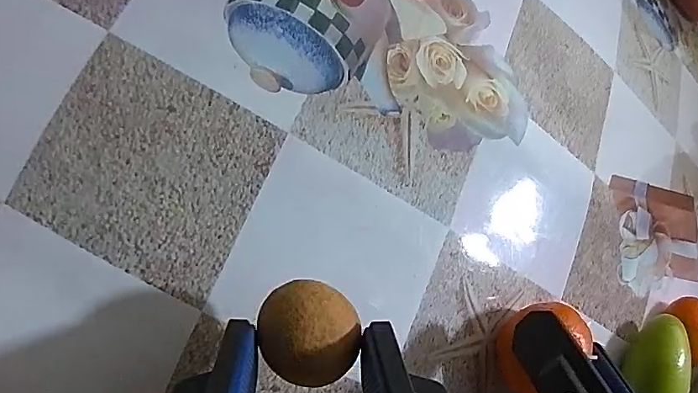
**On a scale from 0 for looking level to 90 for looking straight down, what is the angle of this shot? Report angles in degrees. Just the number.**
64

